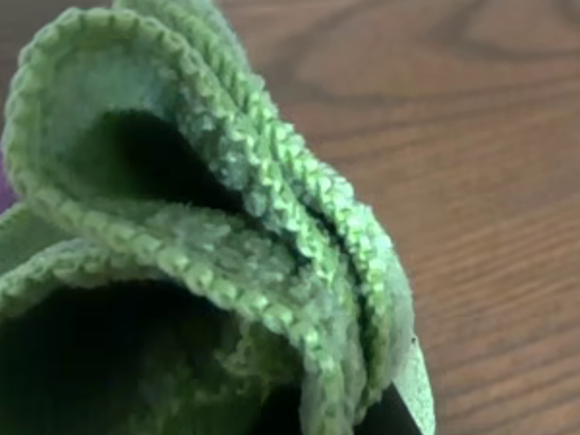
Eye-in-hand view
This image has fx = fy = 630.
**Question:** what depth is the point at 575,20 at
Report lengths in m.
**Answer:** Around 0.391 metres

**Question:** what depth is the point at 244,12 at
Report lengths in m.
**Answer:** Around 0.345 metres

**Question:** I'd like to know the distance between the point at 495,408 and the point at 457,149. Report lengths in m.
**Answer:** Around 0.137 metres

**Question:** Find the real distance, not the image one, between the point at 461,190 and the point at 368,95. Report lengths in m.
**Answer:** Around 0.073 metres

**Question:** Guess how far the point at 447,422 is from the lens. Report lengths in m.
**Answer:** Around 0.305 metres

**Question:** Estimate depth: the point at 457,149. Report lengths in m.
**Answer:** Around 0.347 metres

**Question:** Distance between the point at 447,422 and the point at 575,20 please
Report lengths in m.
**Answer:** Around 0.267 metres

